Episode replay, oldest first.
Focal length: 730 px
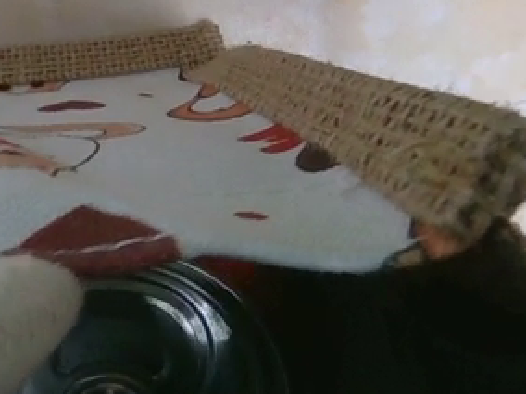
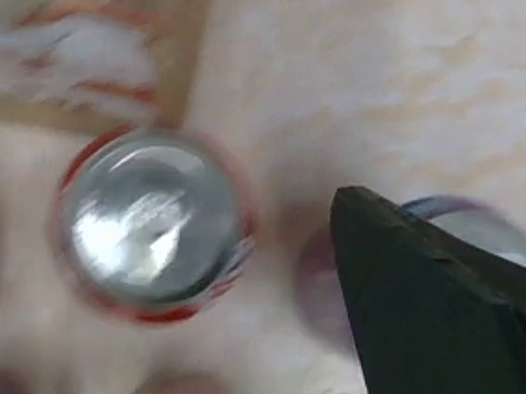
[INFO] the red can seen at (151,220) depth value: 21.9 cm.
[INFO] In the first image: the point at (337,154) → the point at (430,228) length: 2.7 cm.
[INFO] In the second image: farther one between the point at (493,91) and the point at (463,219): The point at (493,91).
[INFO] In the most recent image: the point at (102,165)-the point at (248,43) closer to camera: The point at (102,165).
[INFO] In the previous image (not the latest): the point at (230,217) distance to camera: 8.0 cm.
